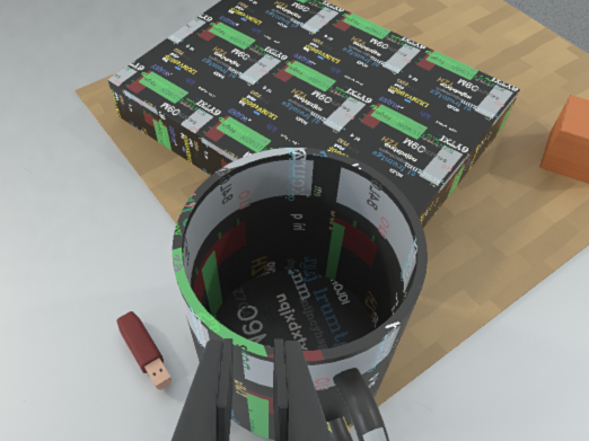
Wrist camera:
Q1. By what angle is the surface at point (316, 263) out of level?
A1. 89 deg

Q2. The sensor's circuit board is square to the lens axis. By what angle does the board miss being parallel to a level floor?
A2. 36 deg

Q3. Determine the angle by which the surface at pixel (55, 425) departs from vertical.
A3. 90 deg

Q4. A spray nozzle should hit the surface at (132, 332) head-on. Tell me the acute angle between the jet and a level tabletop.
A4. 88 deg

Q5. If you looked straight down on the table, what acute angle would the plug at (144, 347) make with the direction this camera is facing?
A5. 38 deg

